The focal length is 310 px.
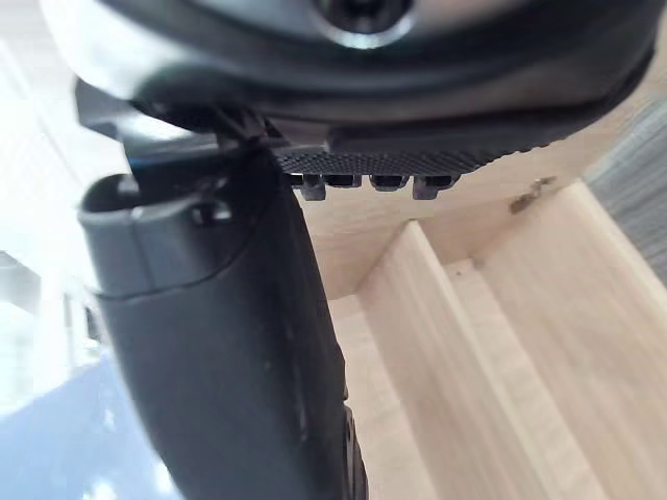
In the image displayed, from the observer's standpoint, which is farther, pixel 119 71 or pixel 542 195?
pixel 542 195

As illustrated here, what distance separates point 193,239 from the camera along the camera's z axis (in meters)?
0.05

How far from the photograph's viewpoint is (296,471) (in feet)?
0.23

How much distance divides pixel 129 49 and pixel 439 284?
0.41m

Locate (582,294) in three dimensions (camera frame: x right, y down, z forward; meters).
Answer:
(0.425, 0.069, 0.550)

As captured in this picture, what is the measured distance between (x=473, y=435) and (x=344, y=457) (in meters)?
0.41

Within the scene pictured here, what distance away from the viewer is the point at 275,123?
0.06m

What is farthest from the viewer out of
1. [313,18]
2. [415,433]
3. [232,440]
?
[415,433]

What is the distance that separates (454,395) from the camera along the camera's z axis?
43.1 centimetres

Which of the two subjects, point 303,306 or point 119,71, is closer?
point 119,71

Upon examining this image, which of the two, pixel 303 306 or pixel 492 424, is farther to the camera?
pixel 492 424

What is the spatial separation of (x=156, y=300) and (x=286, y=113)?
3.8 centimetres

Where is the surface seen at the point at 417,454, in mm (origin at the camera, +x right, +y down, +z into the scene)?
(136, 352, 553)

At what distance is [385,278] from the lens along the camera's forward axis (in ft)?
1.75

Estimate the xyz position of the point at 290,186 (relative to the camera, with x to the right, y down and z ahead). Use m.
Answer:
(-0.011, -0.015, 0.071)

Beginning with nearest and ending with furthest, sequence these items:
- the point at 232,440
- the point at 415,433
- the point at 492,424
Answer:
the point at 232,440 < the point at 492,424 < the point at 415,433

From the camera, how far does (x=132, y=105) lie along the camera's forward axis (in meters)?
0.05

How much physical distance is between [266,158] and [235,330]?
32mm

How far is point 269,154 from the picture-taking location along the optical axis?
6.2cm

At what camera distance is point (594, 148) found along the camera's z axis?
49.3cm

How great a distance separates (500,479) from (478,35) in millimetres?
488

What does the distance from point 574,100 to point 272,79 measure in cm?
4.9

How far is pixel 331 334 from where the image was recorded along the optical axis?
8.8cm
